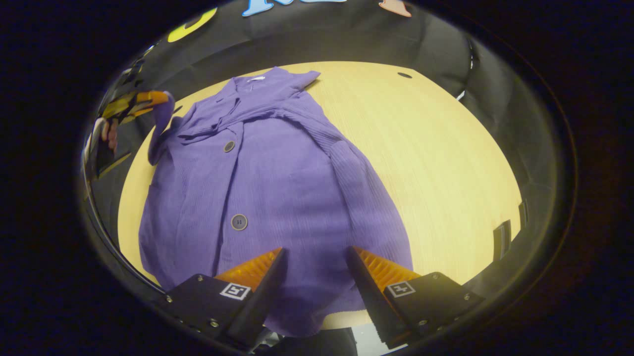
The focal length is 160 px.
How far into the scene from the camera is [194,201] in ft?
0.518

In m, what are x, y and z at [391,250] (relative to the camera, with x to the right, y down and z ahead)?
(0.067, 0.056, 0.120)

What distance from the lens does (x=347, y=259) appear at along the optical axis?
12.6 cm

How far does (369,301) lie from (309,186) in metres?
0.126

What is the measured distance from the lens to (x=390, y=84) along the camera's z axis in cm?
29.2

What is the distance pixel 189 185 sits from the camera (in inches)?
6.77

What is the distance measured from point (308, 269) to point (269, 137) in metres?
0.183

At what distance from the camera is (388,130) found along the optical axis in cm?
20.7

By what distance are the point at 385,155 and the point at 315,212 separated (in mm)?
122

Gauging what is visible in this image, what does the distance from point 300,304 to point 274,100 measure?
312mm

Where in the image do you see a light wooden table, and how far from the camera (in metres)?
(436, 148), 0.187 metres

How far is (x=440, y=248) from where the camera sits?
127mm

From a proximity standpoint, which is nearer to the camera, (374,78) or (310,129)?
(310,129)

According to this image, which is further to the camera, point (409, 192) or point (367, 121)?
point (367, 121)

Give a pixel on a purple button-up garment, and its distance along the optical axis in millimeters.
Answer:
(267, 173), 174 millimeters

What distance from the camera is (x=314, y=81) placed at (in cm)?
29.8

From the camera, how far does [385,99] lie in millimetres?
250

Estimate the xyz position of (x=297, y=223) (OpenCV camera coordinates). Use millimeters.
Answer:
(-14, 31, 145)
